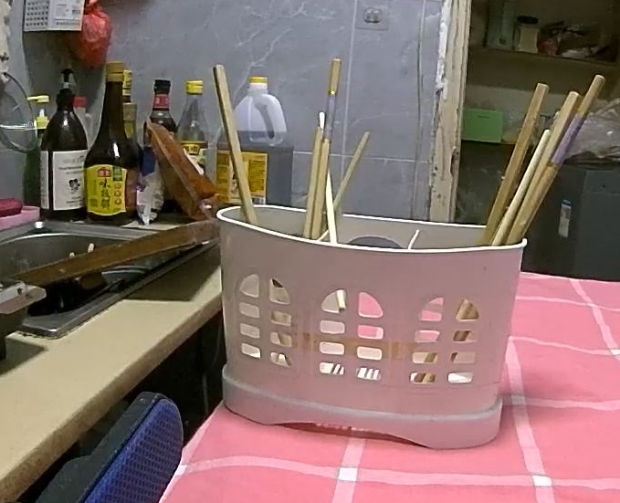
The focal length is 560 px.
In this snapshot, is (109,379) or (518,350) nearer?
(109,379)

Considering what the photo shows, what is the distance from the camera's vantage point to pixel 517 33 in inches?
80.63

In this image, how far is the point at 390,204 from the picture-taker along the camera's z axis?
100.9cm

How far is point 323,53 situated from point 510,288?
772 millimetres

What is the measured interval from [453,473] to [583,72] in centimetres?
219.8

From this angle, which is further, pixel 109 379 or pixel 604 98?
pixel 604 98

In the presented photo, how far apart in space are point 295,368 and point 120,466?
0.248 meters

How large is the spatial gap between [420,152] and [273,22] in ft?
1.204

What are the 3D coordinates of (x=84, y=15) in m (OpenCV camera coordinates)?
(-0.457, -0.448, 0.965)

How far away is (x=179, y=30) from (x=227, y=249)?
2.729ft

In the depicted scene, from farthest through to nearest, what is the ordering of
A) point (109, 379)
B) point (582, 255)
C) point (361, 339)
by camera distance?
point (582, 255), point (109, 379), point (361, 339)

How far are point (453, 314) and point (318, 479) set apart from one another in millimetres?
119

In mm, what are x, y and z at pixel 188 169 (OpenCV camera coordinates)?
(-198, -130, 886)

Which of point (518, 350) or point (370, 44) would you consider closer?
point (518, 350)

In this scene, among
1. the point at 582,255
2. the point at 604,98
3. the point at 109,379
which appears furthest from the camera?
the point at 604,98

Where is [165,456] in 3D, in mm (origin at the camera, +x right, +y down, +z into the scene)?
(-30, 41, 106)

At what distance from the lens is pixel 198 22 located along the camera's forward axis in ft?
3.308

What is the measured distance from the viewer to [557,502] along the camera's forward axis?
0.837 feet

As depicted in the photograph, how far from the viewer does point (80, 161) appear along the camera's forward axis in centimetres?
91.2

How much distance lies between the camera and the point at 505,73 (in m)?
2.105

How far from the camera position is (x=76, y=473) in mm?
86

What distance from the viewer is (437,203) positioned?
994mm

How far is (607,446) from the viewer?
30.3 centimetres
